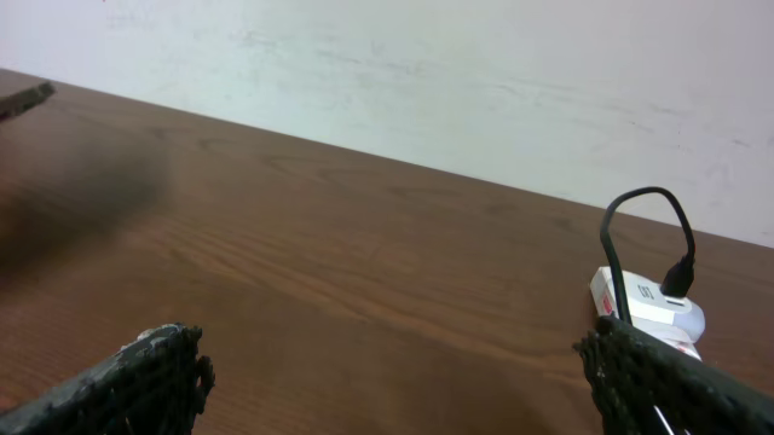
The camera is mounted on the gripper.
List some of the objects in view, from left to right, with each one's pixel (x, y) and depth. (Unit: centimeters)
1. black USB cable: [677, 282]; 31.7 cm
2. white plastic device: [679, 323]; 30.7 cm

